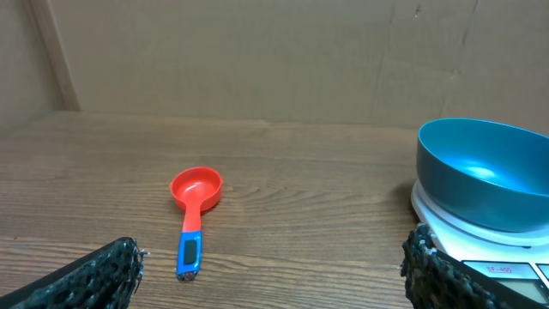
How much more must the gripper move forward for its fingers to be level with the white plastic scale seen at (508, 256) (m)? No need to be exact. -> 0.13 meters
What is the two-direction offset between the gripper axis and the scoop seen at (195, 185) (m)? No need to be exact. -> Left 0.11 meters / down 0.13 meters
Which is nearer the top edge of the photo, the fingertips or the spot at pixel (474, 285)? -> The fingertips
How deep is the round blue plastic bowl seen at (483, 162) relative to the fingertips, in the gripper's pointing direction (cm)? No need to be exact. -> 26 centimeters
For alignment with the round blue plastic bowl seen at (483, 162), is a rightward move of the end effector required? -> Yes
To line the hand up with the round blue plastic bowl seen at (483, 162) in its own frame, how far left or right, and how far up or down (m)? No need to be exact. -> Right 0.28 meters / down 0.10 meters
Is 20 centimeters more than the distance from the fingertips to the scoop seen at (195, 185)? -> No
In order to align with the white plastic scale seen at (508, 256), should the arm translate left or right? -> Right
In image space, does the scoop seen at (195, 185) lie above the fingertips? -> Yes
